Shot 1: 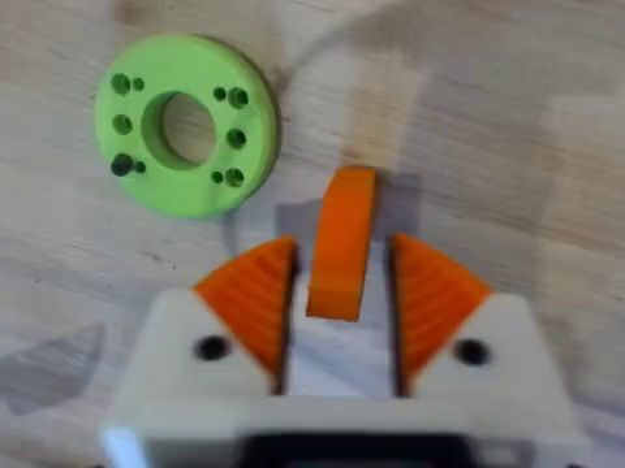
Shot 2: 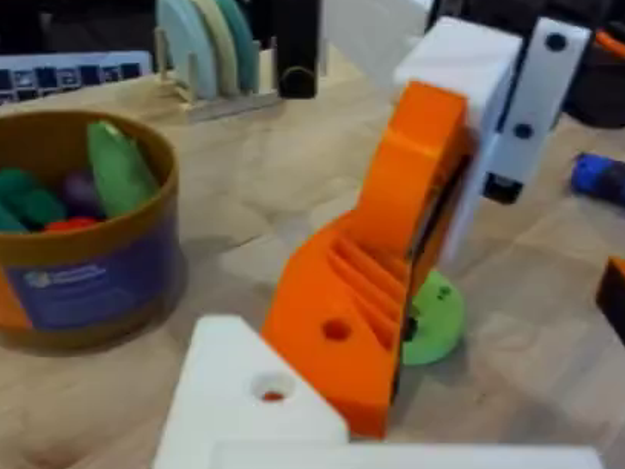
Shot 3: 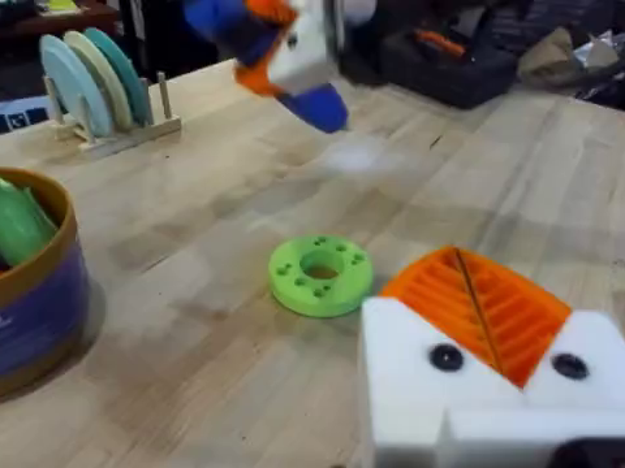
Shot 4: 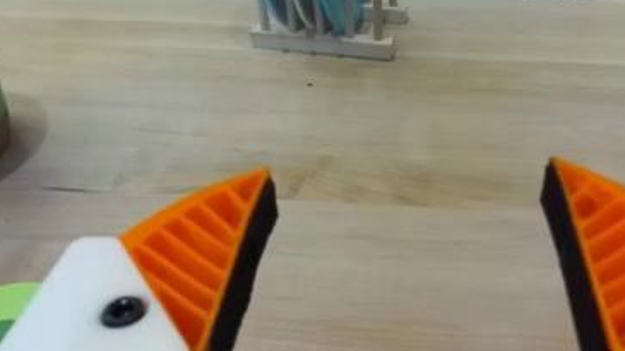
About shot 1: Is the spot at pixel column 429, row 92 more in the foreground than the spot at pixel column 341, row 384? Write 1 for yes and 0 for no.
1

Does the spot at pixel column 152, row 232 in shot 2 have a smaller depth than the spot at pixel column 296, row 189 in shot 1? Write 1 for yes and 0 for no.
0

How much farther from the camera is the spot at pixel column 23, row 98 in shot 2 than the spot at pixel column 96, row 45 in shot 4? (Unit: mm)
884 mm

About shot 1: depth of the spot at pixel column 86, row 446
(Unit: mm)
around 336 mm

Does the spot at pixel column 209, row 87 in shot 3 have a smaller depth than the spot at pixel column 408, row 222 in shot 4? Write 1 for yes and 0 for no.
0

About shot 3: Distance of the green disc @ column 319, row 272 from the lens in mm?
around 411 mm

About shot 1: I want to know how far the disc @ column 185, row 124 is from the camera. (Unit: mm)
around 250 mm

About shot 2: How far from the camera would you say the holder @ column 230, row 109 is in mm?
around 613 mm

